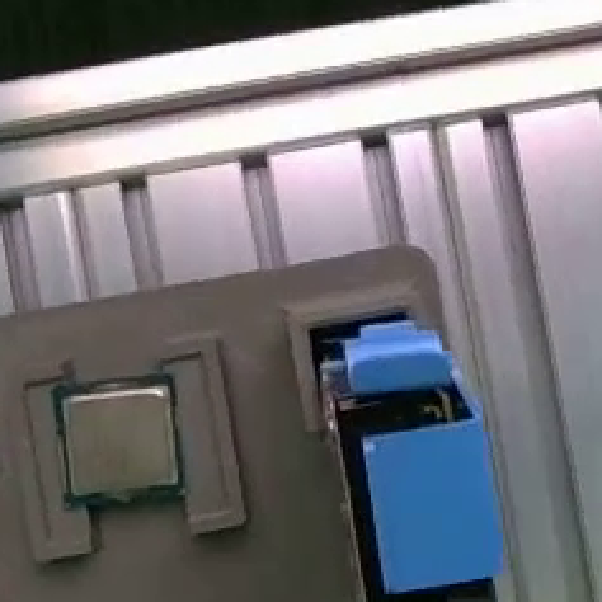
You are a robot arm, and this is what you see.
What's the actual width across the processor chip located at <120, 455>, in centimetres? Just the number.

3.3

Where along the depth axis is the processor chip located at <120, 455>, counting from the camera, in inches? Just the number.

11.8

